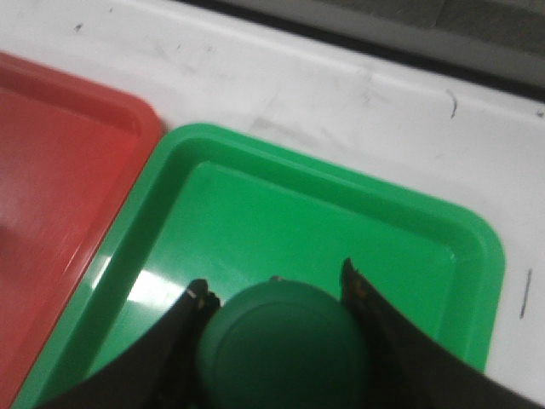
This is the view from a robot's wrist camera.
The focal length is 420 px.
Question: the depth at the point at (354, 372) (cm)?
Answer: about 8.5 cm

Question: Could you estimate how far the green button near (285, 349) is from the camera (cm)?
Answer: about 8.7 cm

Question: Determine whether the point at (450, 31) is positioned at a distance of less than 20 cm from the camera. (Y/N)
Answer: N

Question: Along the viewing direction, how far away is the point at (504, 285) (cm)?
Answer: about 30.6 cm

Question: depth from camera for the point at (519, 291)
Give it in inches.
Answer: about 12.0 in

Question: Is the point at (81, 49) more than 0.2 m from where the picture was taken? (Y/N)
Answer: Y

